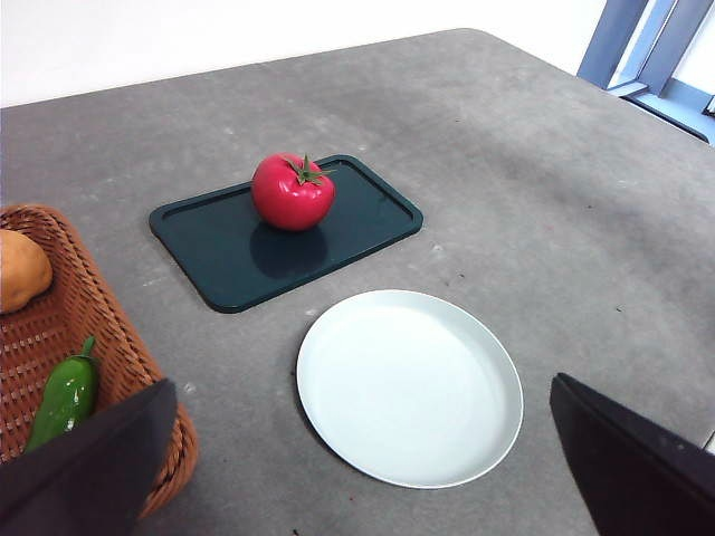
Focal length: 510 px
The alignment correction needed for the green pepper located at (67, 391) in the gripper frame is 19.9 cm to the left and 12.4 cm down.
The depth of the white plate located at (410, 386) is 43.0 cm.
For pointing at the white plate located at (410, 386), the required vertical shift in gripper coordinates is down.
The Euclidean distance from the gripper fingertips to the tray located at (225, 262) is 40.3 cm.
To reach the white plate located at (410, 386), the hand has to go right.
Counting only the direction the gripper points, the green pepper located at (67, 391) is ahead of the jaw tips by 18.4 cm.
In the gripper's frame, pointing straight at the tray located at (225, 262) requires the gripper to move down.
